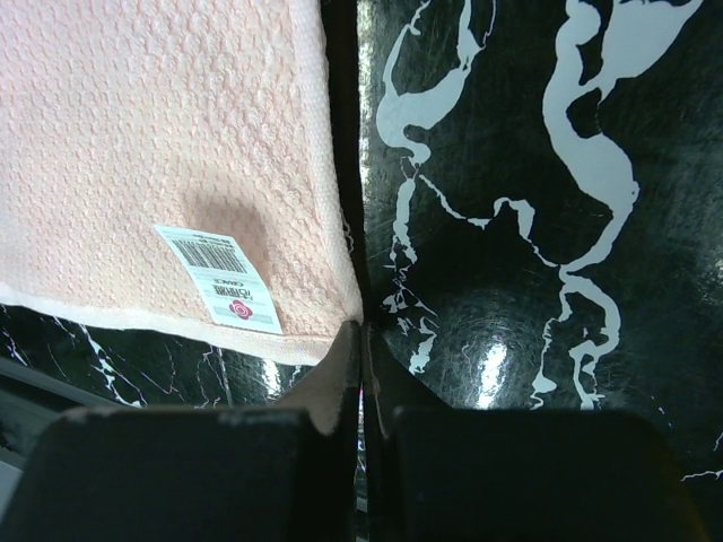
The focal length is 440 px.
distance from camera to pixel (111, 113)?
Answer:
13.9 cm.
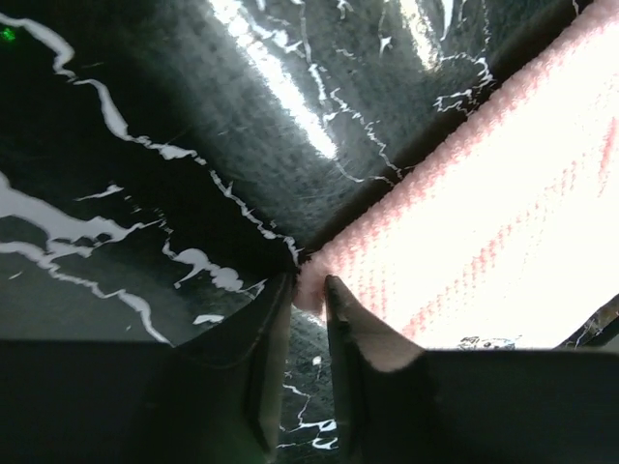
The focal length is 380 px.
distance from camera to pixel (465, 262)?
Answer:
18.3 cm.
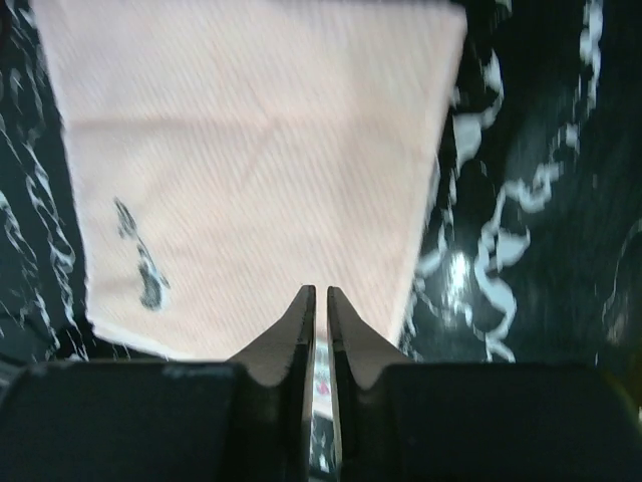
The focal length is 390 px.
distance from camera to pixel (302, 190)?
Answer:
23.0 cm.
